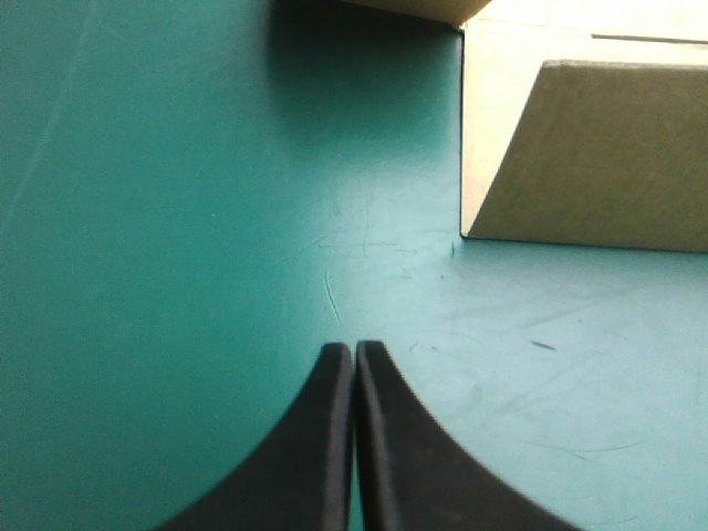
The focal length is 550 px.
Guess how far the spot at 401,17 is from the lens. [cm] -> 27 cm
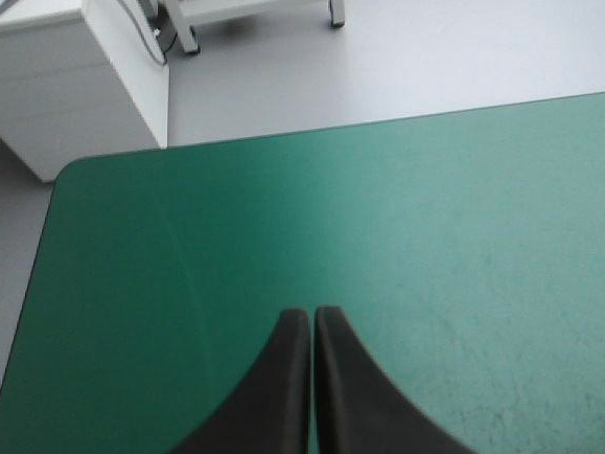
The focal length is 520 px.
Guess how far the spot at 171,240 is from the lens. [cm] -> 54 cm
